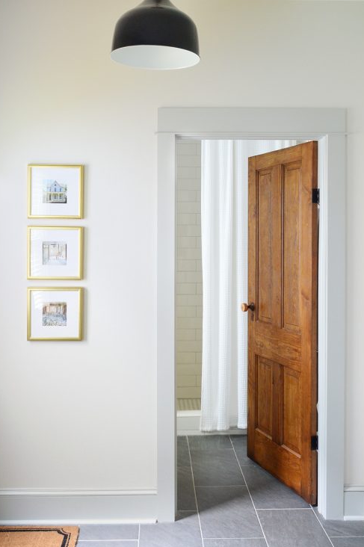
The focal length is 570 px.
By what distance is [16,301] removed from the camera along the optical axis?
10.0 feet

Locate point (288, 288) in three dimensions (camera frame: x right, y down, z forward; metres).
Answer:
(0.64, 0.09, 3.47)

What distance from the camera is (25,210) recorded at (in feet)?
10.0

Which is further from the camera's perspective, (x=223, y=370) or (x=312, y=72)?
(x=223, y=370)

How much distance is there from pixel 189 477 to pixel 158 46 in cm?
260

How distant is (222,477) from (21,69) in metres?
2.71

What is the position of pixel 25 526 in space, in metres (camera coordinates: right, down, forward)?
(-0.83, 1.35, 3.02)

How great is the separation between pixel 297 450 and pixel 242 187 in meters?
1.95

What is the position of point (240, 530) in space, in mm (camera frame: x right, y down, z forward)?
(306, 1351, 3014)

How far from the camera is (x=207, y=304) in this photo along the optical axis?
4342 mm

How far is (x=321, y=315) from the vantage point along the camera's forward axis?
3.21 meters

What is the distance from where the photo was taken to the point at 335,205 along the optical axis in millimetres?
3108

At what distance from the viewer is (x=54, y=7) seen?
3.02m

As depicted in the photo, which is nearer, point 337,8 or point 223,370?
point 337,8

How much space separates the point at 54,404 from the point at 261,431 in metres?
1.47

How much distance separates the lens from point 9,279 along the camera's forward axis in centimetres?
306

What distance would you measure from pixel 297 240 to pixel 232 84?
958 millimetres

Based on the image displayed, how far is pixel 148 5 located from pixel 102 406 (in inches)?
78.4

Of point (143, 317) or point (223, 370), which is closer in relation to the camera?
point (143, 317)

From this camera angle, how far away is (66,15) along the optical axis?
3.03 m

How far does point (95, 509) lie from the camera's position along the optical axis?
3.08 metres
